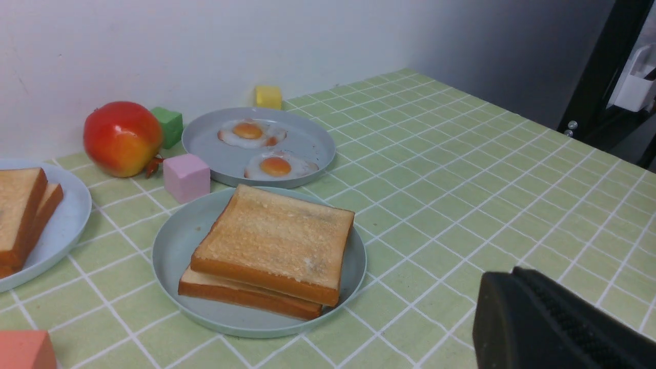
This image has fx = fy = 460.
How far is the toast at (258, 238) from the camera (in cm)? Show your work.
True size ≈ 10.9 cm
Edges: (211, 227), (342, 259)
Size in the image = √((342 - 211)² + (259 - 227)²) = 135 px
Distance = focal length × true size / size in the image = 460 × 10.9 / 135 = 37.1 cm
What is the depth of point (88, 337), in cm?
33.1
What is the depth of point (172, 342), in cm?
33.8
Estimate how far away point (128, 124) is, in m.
0.464
